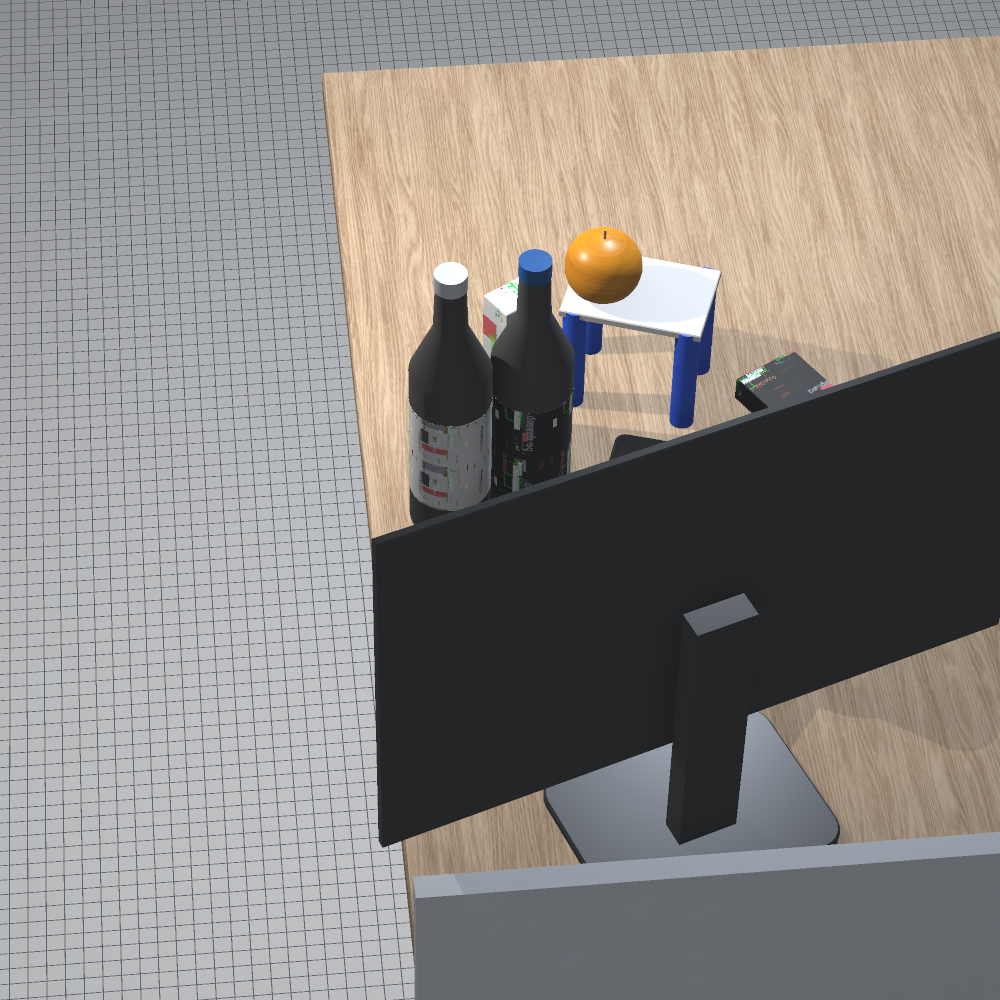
Input: In this picture, how far from the camera is the bottle at column 531, row 386? Use a full sentence.
Output: From the viewpoint of this photo, the bottle at column 531, row 386 is 2.84 m away.
Input: Figure out whether pixel column 25, row 239 or pixel column 656, row 506 is nearer the camera. Use a full sentence.
Output: Of pixel column 656, row 506 and pixel column 25, row 239, nearest the camera position is pixel column 656, row 506.
Input: Estimate the camera's range to the monitor at column 685, row 614. Use a full sentence.
Output: The monitor at column 685, row 614 sits 2.53 m from the camera.
Input: Which sits closer to the camera, pixel column 739, row 68 or pixel column 139, row 235, in this frame? Use a full sentence.
Output: Between pixel column 739, row 68 and pixel column 139, row 235, the lens is nearest to pixel column 739, row 68.
Input: depth of pixel column 359, row 671
Use a full sentence.
Output: The camera sees pixel column 359, row 671 at a depth of 3.73 m.
Input: Depth to pixel column 762, row 806, please. Use a full sentence.
Output: From where the picture was taken, pixel column 762, row 806 is about 2.74 m away.
Input: Give an estimate of the distance between the bottle at column 531, row 386 and the monitor at column 685, row 614. Use a full sentence.
Output: The distance separating the bottle at column 531, row 386 and the monitor at column 685, row 614 is roughly 0.39 m.
Input: distance camera pixel column 609, row 231
Use a full sentence.
Output: In camera coordinates, pixel column 609, row 231 has a depth of 2.98 m.
